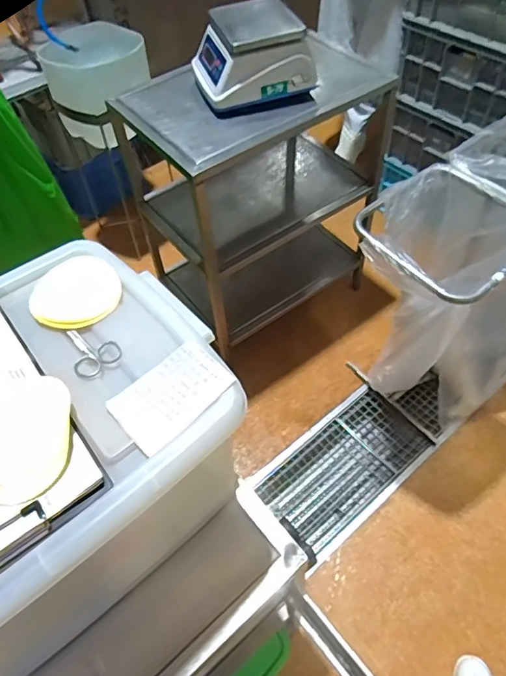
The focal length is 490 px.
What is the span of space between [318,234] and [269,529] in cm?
123.7

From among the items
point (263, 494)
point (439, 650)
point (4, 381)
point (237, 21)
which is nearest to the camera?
point (4, 381)

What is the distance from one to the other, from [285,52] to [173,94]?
0.313 m

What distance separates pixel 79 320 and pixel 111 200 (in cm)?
159.6

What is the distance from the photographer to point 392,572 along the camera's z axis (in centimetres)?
131.2

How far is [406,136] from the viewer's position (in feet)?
5.867

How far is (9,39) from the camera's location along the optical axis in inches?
75.17

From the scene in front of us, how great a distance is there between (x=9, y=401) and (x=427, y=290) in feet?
2.452

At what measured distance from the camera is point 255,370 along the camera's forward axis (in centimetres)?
169.3

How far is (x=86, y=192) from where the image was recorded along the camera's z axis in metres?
1.982

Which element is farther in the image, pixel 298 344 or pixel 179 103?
pixel 298 344

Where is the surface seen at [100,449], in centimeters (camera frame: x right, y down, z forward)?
(-13.7, 9.9, 44.2)

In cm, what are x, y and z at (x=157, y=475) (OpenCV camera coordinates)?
(-8.1, 11.7, 42.1)

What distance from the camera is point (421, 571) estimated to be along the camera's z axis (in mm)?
1304

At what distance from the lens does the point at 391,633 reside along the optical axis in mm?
1234

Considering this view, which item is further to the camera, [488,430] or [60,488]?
[488,430]

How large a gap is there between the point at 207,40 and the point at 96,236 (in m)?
1.138

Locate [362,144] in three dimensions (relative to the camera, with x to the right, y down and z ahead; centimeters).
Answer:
(47.7, -84.3, 214.9)

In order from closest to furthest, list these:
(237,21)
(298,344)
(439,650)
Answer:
(237,21) < (439,650) < (298,344)

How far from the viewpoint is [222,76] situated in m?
1.120

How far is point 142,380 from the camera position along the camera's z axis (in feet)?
1.581

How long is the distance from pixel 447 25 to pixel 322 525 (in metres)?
1.519

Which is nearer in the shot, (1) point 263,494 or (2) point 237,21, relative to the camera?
(2) point 237,21
